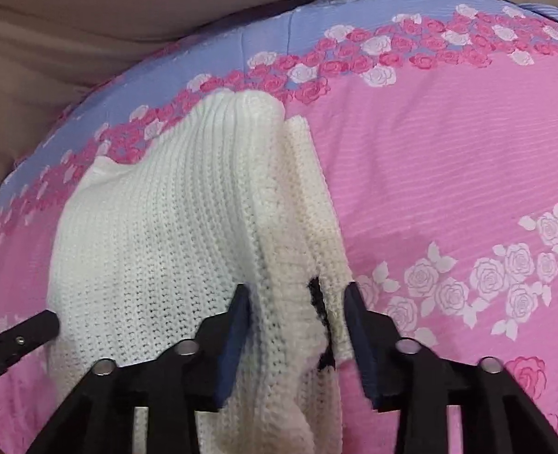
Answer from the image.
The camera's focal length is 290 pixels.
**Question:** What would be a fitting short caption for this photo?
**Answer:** Folded knitwear on floral fabric

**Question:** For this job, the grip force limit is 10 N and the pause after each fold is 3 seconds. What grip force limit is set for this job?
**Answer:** The grip force limit is 10 N.

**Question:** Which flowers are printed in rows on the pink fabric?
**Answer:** Roses

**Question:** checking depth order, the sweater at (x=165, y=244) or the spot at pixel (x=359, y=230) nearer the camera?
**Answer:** sweater at (x=165, y=244)

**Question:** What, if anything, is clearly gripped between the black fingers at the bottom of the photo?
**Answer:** Nothing is clearly gripped, though the fingers are over or close to the white knit item.

